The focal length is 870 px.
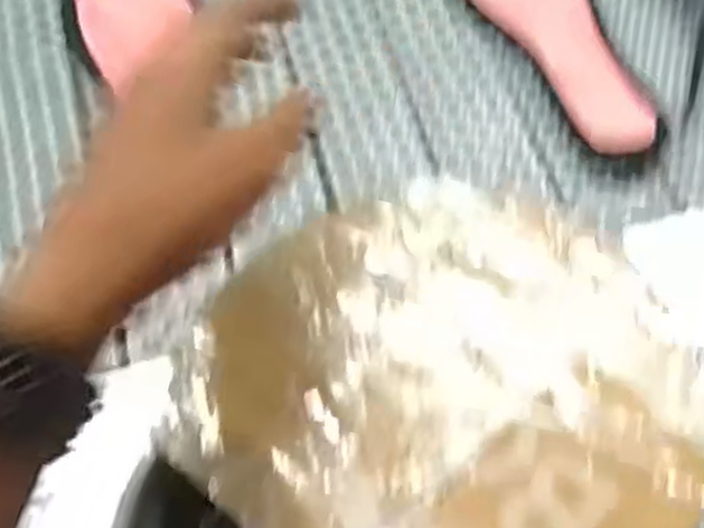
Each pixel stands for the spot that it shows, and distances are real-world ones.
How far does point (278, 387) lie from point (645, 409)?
0.157 meters

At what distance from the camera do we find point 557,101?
1.805ft

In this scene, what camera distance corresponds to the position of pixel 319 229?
0.419 meters

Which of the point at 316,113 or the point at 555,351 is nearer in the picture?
the point at 555,351

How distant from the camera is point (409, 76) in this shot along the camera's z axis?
580 mm

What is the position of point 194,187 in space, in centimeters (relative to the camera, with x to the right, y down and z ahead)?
(-5.1, -2.5, 30.5)

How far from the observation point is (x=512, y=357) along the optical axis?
1.227ft

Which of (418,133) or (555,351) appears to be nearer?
(555,351)

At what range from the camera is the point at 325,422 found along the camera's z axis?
36.6 centimetres

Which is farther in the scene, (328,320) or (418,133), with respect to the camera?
(418,133)

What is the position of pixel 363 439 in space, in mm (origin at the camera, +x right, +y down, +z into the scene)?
(5, 73, 361)

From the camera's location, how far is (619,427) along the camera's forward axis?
0.351 metres

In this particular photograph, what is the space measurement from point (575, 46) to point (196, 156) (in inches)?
13.25

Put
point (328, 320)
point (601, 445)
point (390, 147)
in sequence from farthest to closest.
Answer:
point (390, 147)
point (328, 320)
point (601, 445)

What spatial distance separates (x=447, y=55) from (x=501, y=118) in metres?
0.064

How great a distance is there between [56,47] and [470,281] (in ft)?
1.150

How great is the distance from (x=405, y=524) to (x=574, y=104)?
11.99 inches

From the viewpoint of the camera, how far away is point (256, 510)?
34.9 centimetres

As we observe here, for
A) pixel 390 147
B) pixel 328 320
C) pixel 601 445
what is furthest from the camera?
pixel 390 147

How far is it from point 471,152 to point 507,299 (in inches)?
6.86

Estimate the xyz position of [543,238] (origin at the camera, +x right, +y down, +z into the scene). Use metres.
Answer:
(0.090, -0.012, 0.404)

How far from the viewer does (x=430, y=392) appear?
0.369 m

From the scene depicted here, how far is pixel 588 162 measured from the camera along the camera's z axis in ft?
1.726
